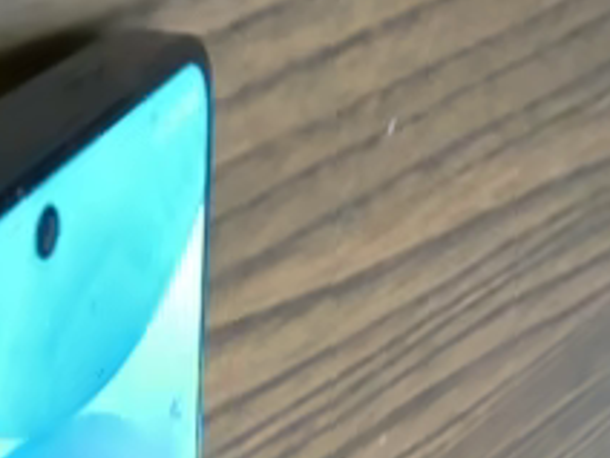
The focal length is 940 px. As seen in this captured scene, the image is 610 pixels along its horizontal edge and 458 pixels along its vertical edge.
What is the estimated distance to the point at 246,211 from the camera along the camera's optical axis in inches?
4.39

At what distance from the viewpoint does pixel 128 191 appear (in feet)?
0.257

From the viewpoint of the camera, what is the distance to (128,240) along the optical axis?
80 mm

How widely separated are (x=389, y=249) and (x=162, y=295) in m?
0.058

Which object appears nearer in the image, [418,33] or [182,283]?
[182,283]

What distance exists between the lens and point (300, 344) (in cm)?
13.0

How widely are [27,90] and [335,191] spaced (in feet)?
0.176

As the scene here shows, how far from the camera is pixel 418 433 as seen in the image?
167 millimetres

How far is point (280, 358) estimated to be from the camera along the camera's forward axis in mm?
127

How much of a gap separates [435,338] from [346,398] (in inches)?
0.91

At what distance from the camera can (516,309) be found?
0.595 feet

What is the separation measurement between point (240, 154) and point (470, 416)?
0.095 meters

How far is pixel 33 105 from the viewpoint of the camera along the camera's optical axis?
75 millimetres

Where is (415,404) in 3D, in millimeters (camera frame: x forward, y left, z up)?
(162, -18, -30)

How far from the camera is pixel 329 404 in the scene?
0.461 ft

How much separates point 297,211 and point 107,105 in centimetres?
4.7

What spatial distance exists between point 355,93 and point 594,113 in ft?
0.235

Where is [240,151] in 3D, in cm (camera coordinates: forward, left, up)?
(10.7, 0.8, 0.9)

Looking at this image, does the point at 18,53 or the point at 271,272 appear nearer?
the point at 18,53

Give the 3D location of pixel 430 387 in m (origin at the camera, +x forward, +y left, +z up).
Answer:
(0.165, -0.021, -0.027)
